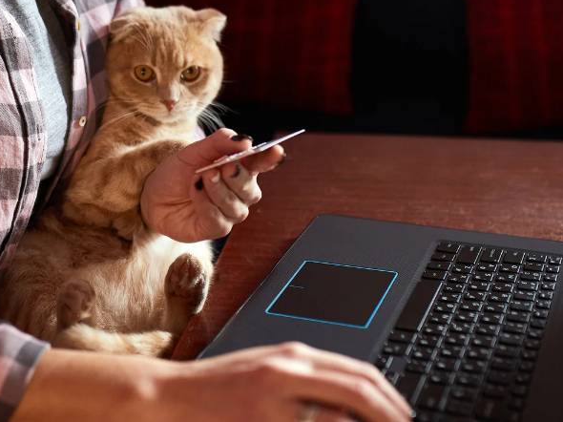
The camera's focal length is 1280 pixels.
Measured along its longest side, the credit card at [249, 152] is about 80 millimetres.
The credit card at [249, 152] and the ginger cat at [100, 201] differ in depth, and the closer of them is the credit card.
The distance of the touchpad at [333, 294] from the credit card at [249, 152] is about 114 millimetres.
